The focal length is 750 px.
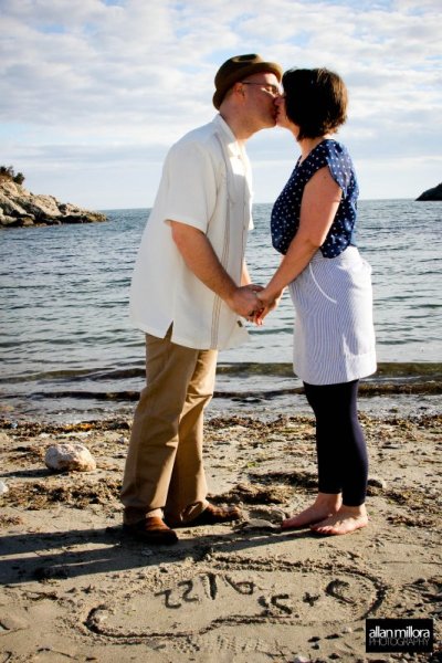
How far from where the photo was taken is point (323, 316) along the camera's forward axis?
3633 millimetres

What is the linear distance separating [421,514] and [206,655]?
5.84 feet

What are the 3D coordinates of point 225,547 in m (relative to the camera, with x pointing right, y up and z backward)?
(0.02, -1.08, -3.76)

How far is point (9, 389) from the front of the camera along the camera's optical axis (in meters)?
9.02

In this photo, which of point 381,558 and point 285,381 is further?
point 285,381

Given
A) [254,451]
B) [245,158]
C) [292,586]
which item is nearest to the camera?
[292,586]

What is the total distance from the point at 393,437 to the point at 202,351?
2555 millimetres

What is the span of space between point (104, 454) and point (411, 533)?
8.39 ft

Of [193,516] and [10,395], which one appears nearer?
[193,516]

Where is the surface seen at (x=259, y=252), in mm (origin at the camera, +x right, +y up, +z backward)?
(1641, 3401, -32219)

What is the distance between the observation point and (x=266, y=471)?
5.00 m

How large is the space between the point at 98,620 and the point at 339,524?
140 cm

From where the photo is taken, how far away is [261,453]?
5504mm

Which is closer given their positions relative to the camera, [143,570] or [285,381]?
[143,570]

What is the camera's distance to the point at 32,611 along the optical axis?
10.1 feet

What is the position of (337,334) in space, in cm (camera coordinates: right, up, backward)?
(57, -1, -363)

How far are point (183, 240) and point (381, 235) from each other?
37.0 meters

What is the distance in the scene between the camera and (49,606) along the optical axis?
314 cm

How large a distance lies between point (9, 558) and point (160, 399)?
3.46 feet

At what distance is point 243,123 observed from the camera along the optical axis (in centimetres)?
379

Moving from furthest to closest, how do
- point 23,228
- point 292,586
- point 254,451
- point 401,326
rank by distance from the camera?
point 23,228 > point 401,326 > point 254,451 > point 292,586

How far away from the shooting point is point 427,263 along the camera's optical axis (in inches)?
894

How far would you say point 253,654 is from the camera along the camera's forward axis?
8.98 feet
